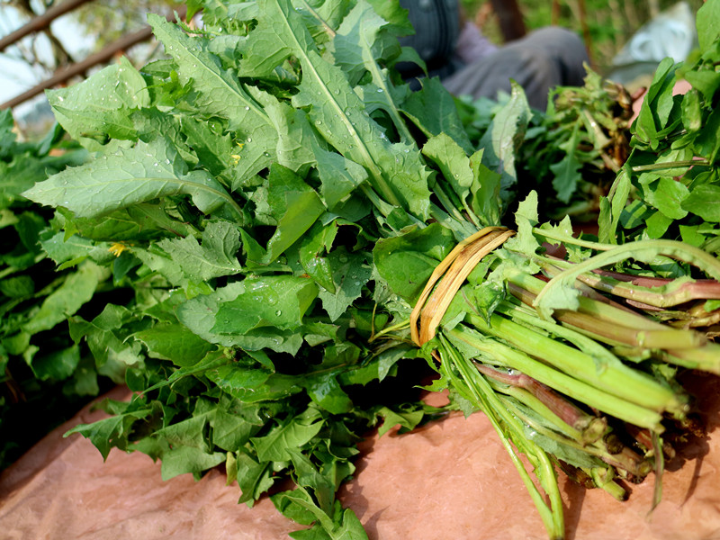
1. Distance of the thick stem at (557, 380) from the lens?
Around 16.5 inches
2. distance from camera to the green leaf at (130, 182)?
Around 19.0 inches
3. Does the dried grass tie fall at a range of less than 37 inches from the camera?
Yes
4. What depth would a depth sensor at the camera report for the green stem at (582, 364)?
Around 16.0 inches
5. Between the spot at (253, 296) and the spot at (1, 172), which is further from where the shot was taken?
The spot at (1, 172)
6. the depth at the spot at (671, 204)?
Around 18.1 inches
7. For this image, determine the depth of the spot at (692, 311).
Around 16.1 inches
